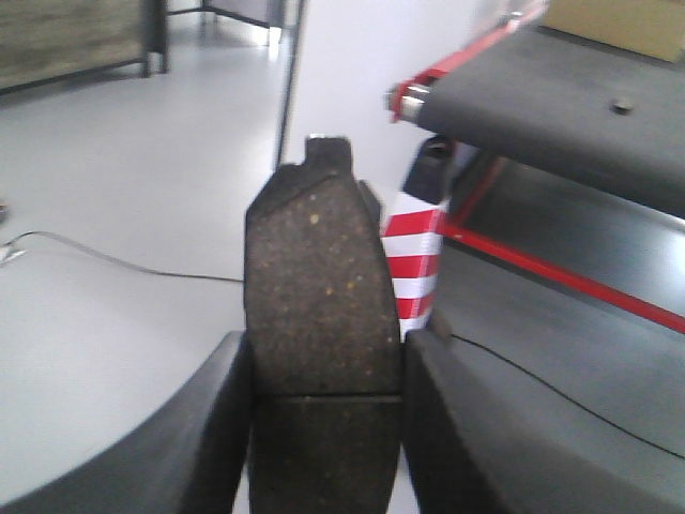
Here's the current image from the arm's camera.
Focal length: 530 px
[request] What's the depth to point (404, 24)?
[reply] around 1.59 meters
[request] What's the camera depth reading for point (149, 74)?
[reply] around 3.12 meters
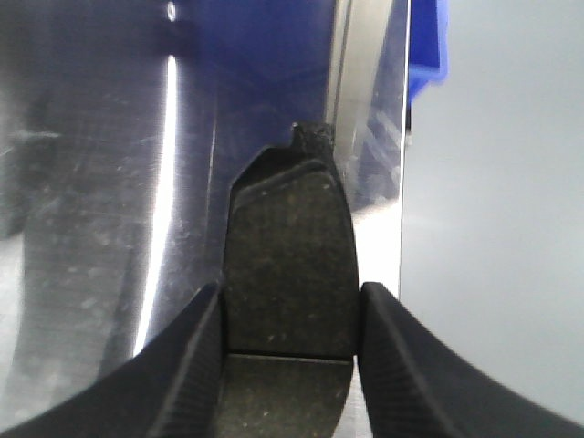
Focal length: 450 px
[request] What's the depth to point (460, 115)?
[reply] around 1.21 meters
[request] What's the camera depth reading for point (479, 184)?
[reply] around 1.15 meters
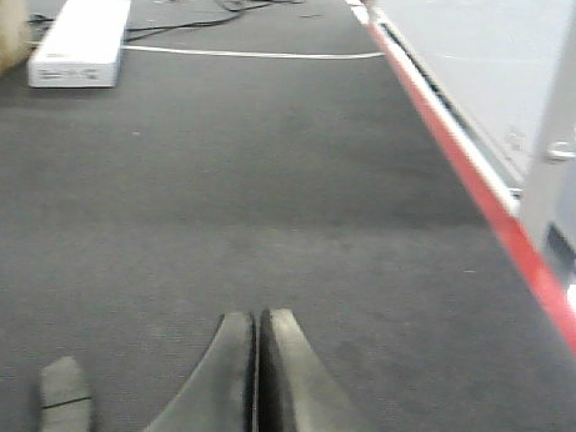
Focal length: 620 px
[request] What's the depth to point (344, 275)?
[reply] around 0.61 meters
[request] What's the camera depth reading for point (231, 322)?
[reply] around 0.13 meters
